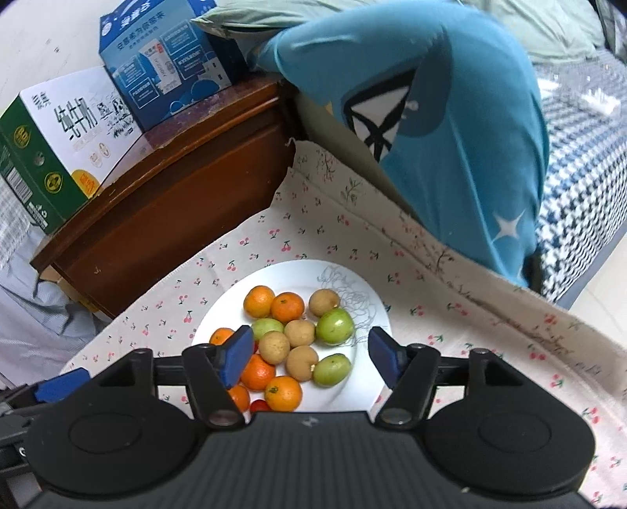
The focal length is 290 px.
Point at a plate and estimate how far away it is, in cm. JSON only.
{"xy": [357, 391], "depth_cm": 21.0}
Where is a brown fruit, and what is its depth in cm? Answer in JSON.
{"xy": [301, 361], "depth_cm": 22.6}
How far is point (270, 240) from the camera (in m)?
0.38
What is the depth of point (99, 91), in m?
0.37
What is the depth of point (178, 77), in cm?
42.9
